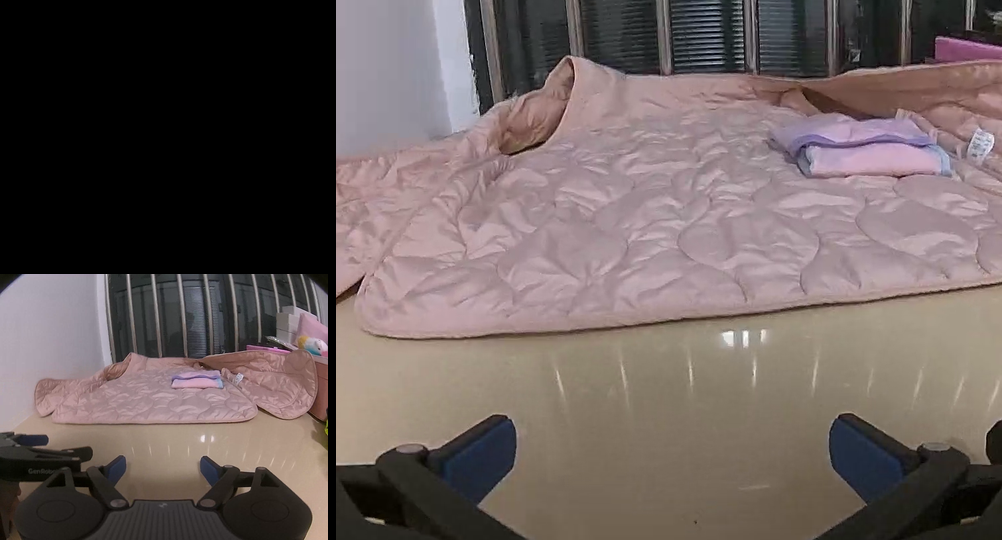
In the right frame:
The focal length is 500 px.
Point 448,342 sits 24 cm from the camera.
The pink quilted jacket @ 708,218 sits 33 cm from the camera.
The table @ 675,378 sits 20 cm from the camera.
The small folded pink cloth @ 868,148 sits 40 cm from the camera.
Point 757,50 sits 70 cm from the camera.
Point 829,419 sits 18 cm from the camera.
